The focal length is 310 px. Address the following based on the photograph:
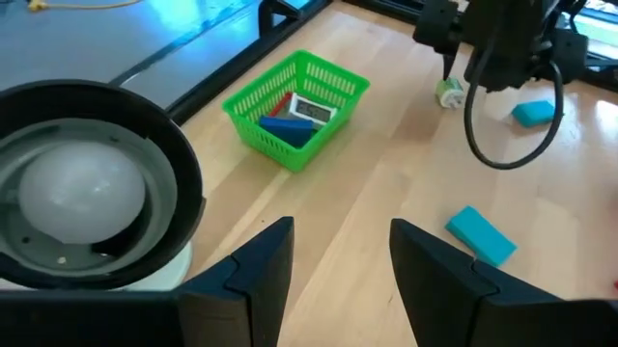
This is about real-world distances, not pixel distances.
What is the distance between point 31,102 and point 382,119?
374mm

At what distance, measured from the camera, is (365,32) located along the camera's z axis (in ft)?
1.890

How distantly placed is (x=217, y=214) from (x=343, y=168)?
0.508ft

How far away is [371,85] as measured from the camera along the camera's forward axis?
18.97 inches

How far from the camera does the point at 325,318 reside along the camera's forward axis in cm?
27.7

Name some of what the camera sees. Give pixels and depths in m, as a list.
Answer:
- green basket (294, 106): 0.397 m

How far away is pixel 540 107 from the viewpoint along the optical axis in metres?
0.457

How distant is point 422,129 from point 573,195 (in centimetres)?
19.8

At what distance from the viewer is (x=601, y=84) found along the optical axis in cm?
52.2

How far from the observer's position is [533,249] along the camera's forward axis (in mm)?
333

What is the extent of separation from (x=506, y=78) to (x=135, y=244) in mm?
358

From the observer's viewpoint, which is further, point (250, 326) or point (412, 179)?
point (412, 179)

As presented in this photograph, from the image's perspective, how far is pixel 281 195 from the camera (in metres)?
0.351

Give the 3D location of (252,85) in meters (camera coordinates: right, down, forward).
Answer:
(-0.071, -0.110, 0.375)

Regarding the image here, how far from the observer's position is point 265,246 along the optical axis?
8.1 cm

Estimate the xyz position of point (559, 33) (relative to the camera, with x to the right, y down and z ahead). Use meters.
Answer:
(0.273, -0.159, 0.341)

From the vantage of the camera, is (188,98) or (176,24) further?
(176,24)

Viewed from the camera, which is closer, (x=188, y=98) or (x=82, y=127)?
(x=82, y=127)
